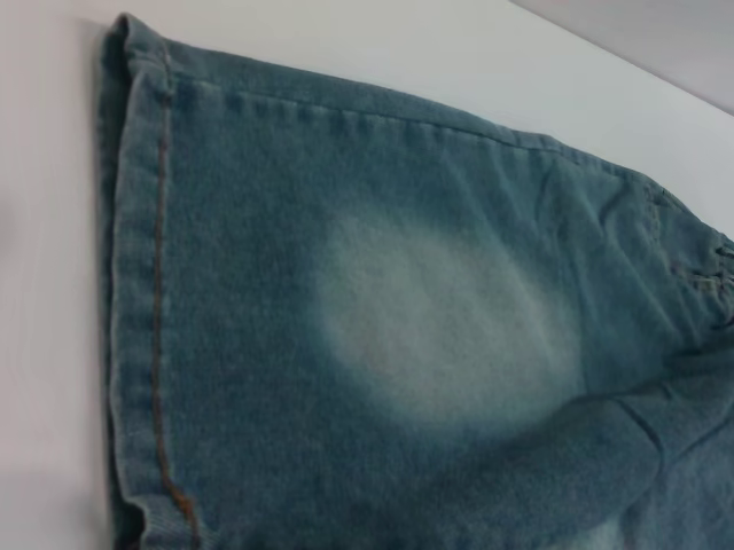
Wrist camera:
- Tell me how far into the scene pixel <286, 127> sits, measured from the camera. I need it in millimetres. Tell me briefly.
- Along the camera's viewing axis, pixel <286, 127> is 293 mm out.
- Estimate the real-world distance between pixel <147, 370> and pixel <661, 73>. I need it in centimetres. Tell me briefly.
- Pixel <147, 370> and pixel <661, 73> sit about 52.2 cm from each other.
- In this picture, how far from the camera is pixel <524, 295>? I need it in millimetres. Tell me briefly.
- The z-distance from the camera to pixel <524, 295> is 359 mm.
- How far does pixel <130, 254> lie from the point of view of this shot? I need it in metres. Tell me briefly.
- The estimated depth of pixel <130, 254> from the camera is 0.225 m.
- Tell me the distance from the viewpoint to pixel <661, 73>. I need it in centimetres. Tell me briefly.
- The range from the camera to pixel <661, 73> is 58.2 cm.
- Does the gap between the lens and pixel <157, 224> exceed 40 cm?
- no
